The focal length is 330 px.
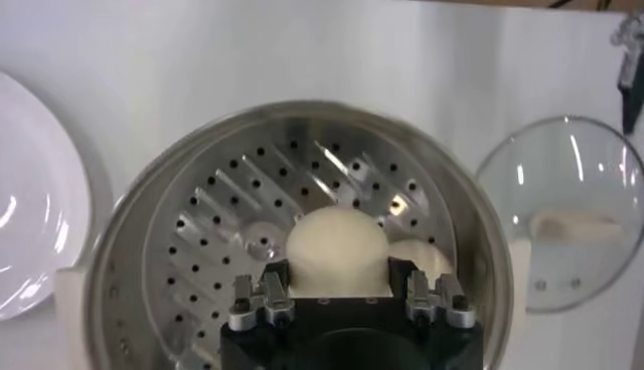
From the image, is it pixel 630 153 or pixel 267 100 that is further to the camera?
pixel 630 153

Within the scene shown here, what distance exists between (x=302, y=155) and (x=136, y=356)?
208mm

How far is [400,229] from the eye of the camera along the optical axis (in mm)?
300

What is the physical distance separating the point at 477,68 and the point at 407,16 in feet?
0.382

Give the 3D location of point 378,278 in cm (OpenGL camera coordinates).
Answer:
(3.8, -6.0, -23.0)

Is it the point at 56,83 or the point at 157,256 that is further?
the point at 56,83

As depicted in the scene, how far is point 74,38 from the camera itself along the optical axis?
373mm

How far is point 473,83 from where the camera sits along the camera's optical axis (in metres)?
0.439

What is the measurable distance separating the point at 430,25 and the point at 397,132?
0.873ft

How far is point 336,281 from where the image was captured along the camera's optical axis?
22.5 cm

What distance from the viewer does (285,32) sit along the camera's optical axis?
399 millimetres

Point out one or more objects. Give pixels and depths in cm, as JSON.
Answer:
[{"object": "perforated tray", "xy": [211, 251], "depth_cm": 28.7}]

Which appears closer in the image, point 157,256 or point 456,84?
point 157,256

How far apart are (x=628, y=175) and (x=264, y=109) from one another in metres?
0.557

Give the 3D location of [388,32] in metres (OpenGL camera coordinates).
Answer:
(0.081, 0.199, -0.415)

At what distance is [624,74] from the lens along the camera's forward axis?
1.515 ft

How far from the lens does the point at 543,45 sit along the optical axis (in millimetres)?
442

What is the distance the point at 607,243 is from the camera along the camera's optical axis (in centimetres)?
48.5
